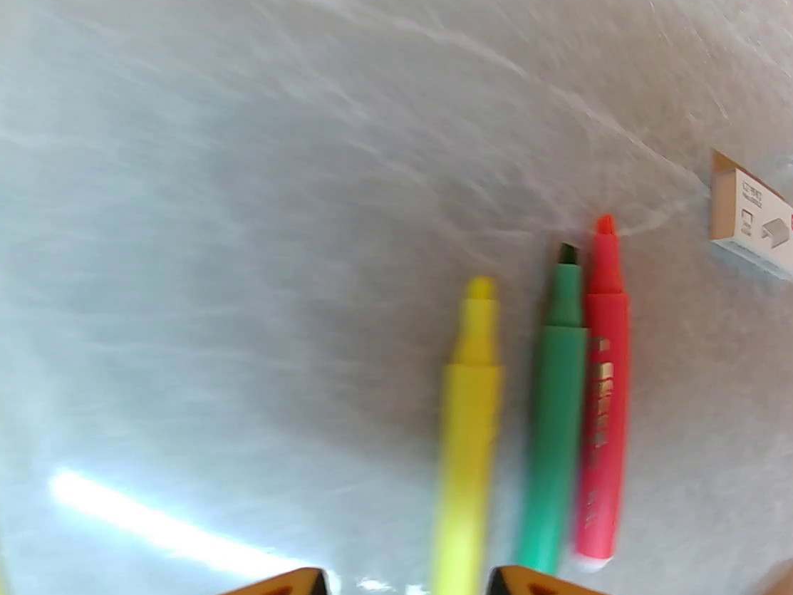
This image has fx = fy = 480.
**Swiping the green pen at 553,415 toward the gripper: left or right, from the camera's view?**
Left

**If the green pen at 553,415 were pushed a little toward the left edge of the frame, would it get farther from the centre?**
No

